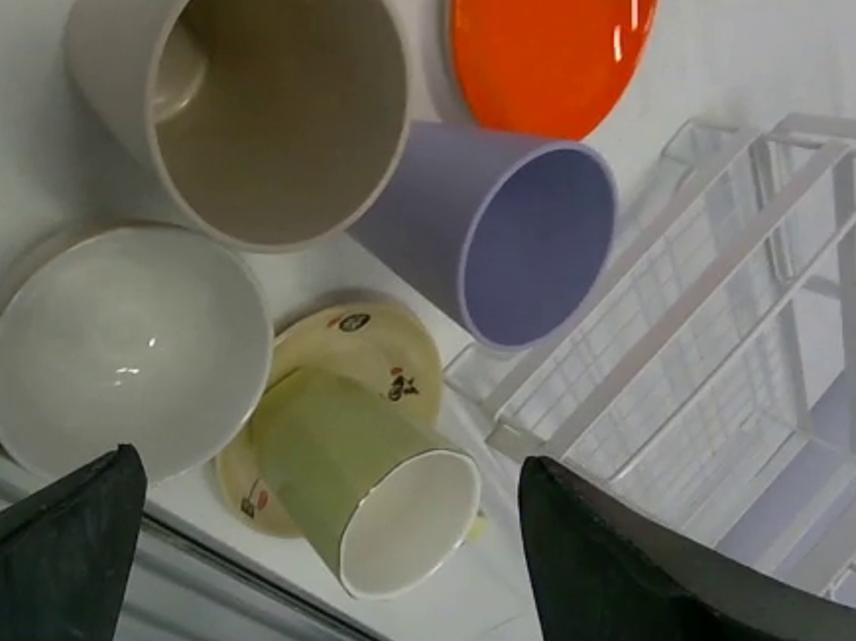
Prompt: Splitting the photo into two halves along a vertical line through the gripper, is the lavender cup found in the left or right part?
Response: right

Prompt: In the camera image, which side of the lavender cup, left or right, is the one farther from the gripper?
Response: right

